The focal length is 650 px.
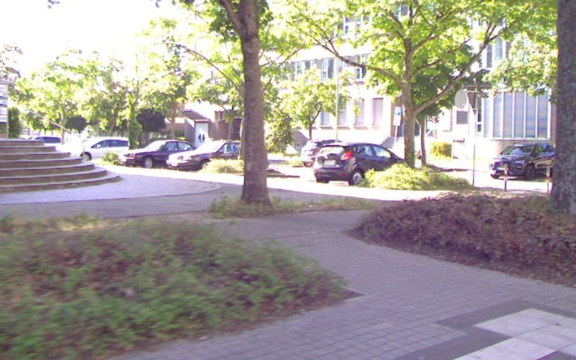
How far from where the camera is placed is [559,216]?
7.75m

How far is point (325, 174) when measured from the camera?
21305 millimetres

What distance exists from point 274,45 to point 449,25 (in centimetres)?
790

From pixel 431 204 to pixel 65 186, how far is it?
8.59 meters

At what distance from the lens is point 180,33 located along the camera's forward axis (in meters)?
26.4

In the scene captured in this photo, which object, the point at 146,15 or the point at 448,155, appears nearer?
the point at 146,15

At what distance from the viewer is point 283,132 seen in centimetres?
5391

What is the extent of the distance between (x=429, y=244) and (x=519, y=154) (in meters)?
23.9

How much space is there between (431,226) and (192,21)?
21.4 meters

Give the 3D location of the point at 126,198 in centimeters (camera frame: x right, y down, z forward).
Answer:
(-309, 33, 1225)

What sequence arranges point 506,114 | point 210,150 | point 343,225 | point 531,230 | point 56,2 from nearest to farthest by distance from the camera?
point 531,230 → point 343,225 → point 56,2 → point 210,150 → point 506,114

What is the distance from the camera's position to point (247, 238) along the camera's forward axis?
754 cm

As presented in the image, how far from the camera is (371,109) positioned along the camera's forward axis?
172 ft

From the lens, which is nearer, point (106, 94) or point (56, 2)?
point (56, 2)

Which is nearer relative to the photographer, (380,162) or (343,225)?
(343,225)

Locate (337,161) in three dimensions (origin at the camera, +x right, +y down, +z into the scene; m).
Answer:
(1.56, -0.57, 20.90)

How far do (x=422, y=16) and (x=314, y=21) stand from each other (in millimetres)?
4925

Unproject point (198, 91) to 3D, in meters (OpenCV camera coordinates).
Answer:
(-6.55, -6.18, 46.63)

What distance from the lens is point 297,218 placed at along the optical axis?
9.77 metres

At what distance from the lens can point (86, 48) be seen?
130 feet

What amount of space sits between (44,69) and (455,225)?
3369cm

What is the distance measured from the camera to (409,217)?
8300 millimetres

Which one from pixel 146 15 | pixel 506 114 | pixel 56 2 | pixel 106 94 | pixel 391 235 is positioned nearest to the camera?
pixel 391 235
